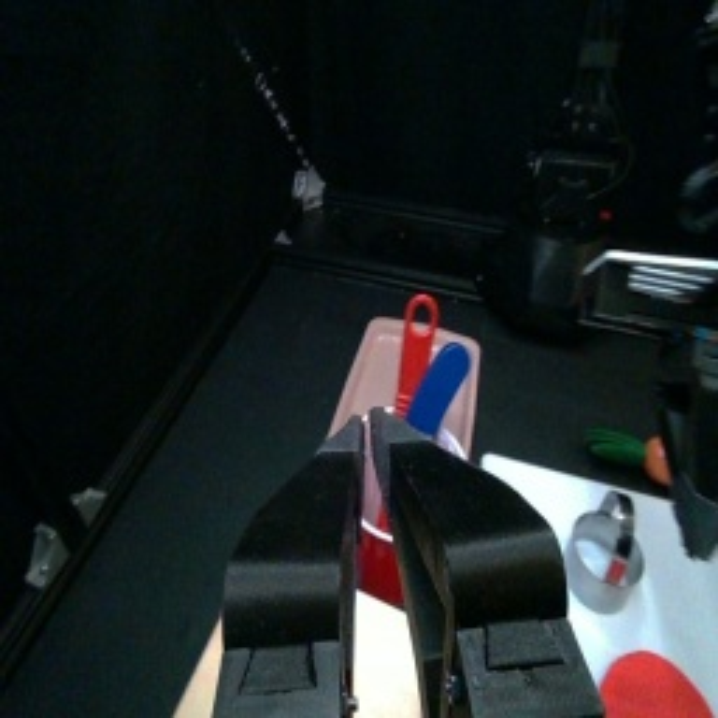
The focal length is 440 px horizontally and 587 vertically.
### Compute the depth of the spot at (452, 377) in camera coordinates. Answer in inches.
~13.0 inches

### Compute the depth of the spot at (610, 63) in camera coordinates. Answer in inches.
~19.6 inches

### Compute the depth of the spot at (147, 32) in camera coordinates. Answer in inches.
~16.2 inches

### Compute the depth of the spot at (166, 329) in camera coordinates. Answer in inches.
~19.5 inches

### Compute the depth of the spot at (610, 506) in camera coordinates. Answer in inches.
~14.1 inches

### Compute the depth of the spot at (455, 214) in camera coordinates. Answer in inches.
~29.8 inches

